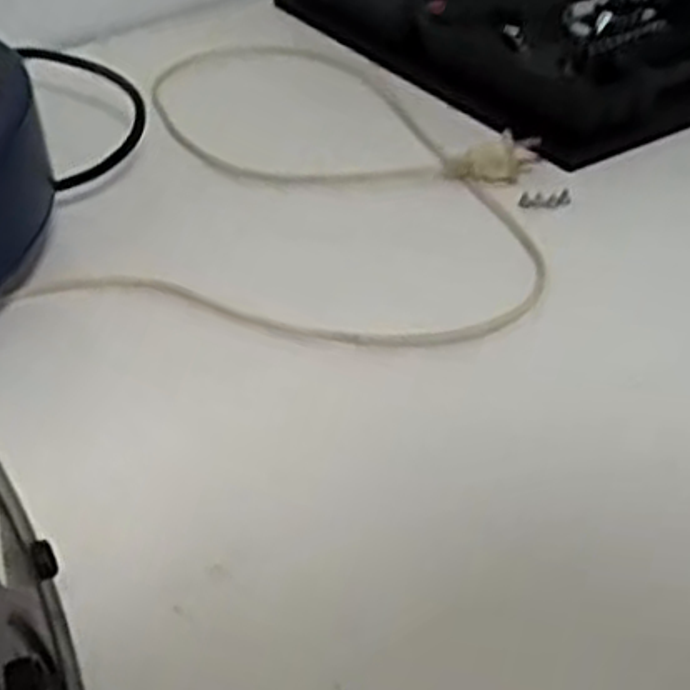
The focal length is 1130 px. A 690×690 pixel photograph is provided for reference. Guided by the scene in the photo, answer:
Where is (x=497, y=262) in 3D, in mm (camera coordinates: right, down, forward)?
(92, -50, 687)

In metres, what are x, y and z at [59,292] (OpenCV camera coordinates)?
(-0.144, -0.026, 0.572)

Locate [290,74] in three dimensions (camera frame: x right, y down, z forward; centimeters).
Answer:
(-3.9, -19.3, 81.1)

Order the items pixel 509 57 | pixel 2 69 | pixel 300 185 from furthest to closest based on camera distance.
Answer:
pixel 509 57 > pixel 300 185 > pixel 2 69

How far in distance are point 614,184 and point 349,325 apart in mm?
188

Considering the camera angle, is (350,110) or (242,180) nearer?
(242,180)

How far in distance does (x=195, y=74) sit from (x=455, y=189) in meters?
0.25

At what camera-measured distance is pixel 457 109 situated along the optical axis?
2.400 ft

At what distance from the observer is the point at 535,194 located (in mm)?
634

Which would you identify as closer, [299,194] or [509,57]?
[299,194]

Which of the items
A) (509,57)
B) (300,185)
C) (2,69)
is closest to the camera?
(2,69)

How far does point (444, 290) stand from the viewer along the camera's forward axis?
703mm

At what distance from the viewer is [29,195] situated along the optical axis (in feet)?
1.95

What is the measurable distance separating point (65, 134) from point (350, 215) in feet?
0.73

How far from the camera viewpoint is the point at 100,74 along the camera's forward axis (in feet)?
2.39

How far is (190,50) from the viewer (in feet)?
2.68

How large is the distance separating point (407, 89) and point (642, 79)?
0.519ft

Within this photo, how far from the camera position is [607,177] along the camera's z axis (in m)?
0.66

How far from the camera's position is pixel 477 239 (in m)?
0.68

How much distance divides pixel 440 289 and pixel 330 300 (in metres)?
0.07

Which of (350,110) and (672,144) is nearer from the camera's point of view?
(672,144)

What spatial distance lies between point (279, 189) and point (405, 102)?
137 millimetres

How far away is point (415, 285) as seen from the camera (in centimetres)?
70.5
